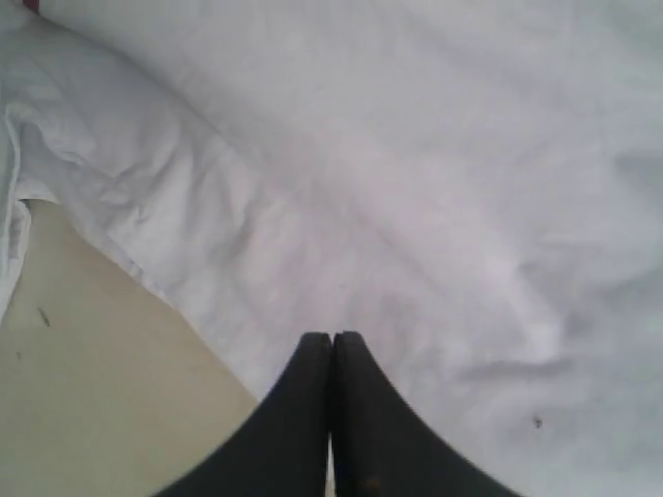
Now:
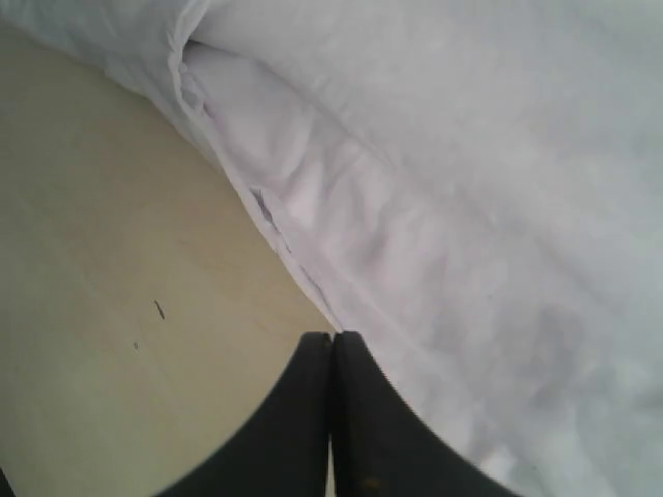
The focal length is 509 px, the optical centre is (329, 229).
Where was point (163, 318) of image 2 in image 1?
[47, 326]
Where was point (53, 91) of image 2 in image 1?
out of view
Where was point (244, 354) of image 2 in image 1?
[136, 361]
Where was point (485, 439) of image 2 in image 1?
hidden
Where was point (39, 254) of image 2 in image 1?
out of view
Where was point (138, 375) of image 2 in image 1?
[21, 388]
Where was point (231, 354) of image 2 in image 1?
[122, 361]
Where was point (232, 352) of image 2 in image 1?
[123, 359]
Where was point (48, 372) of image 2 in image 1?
out of view
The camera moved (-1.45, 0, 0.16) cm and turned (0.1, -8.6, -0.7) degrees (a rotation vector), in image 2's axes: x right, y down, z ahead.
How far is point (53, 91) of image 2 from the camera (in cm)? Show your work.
In image 1: out of view, so can't triangulate
Estimated depth ≈ 40.2 cm
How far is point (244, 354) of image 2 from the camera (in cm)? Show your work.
In image 1: (136, 361)
Lens distortion: small
With the camera's turn undone = (136, 361) rotated by (-0.1, 8.6, 0.7) degrees = (218, 354)
Disparity in x = 218 - 244 = -26 px
Pixels from centre = 218 - 329 = -111 px
Depth = (focal length · move right - pixels from centre · move ahead) / disparity = (509 · (-1.45) - (-111) · 0.16) / (-26) = (-738.05 - (-17.76)) / (-26) = -720.29 / (-26) = 27.7 cm
